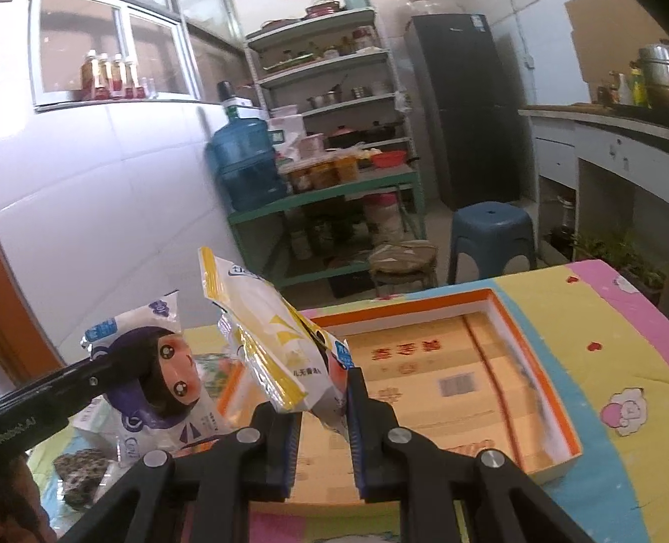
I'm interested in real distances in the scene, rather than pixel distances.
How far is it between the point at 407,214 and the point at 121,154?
1512 millimetres

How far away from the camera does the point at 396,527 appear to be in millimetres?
155

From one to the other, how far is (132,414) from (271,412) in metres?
0.108

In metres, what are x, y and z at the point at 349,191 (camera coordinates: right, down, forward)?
(0.061, -0.320, 1.196)

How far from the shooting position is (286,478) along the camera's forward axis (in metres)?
0.064

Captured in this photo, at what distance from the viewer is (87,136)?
53.2cm

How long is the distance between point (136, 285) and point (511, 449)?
830 millimetres

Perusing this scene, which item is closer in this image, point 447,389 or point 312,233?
point 447,389

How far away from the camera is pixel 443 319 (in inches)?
13.67

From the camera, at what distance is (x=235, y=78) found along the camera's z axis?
1965mm

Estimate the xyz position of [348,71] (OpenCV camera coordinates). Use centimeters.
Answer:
(12.2, -161.6, 208.9)

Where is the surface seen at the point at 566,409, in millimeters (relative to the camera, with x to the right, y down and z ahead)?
(204, 114, 188)

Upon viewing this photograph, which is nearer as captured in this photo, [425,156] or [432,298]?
[432,298]

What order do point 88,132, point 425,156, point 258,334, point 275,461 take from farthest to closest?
point 425,156 → point 88,132 → point 258,334 → point 275,461

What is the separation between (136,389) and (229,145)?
1.255m

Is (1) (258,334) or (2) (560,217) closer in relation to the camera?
(1) (258,334)

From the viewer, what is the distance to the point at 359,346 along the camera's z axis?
0.342 meters

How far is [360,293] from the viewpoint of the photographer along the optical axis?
1.490 meters

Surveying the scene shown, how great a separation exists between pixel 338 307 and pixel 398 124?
6.763 ft

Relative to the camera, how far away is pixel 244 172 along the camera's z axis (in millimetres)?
1244

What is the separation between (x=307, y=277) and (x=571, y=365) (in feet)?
4.291

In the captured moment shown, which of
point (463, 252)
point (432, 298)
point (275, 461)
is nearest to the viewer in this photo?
point (275, 461)

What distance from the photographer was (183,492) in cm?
5.6
